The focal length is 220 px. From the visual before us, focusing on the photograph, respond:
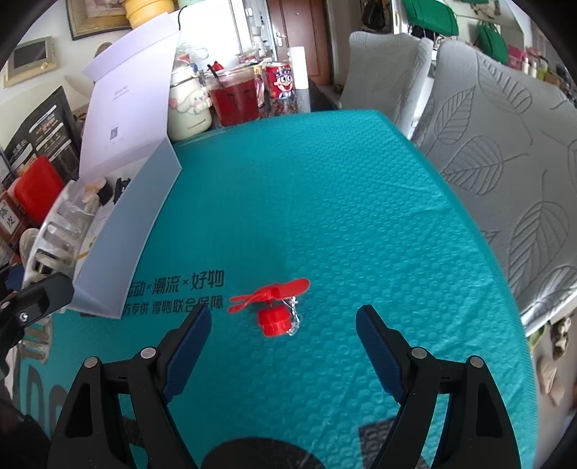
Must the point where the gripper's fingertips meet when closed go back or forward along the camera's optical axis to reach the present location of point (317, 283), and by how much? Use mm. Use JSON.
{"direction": "forward", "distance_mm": 22}

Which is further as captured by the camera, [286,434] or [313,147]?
[313,147]

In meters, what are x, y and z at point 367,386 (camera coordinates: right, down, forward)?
(0.049, 0.083, 0.105)

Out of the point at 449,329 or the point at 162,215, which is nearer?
the point at 449,329

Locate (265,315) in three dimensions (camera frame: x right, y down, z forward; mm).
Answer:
(-10, 40, 126)

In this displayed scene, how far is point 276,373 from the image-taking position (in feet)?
0.39

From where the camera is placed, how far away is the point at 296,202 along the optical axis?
20.0cm

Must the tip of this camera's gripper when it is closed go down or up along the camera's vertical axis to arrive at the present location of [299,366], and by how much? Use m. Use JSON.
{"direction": "down", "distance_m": 0.035}

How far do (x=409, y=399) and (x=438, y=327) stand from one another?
92mm

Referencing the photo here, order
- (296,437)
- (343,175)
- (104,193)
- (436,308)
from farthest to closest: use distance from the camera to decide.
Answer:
(104,193) > (343,175) > (436,308) > (296,437)

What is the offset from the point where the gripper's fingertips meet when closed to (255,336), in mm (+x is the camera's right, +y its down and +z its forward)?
(-19, 21, 6)

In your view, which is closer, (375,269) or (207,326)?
(207,326)

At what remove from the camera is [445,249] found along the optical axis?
142 mm

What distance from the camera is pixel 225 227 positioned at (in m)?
0.20

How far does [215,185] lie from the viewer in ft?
0.78

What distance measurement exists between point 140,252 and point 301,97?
0.48 metres

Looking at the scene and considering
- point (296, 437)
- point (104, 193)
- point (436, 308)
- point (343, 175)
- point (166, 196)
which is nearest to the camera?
point (296, 437)

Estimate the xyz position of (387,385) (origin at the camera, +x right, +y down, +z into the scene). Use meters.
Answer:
(0.041, 0.054, 0.068)

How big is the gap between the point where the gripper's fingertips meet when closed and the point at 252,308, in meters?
0.03

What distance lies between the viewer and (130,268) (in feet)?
0.58

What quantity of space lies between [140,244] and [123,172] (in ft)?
0.58

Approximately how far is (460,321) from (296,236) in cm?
14.3

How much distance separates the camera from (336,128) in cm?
26.1

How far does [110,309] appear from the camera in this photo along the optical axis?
14.3 cm

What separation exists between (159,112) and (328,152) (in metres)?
0.24

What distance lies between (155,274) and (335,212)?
17.0 centimetres

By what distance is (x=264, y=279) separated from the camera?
0.523 ft
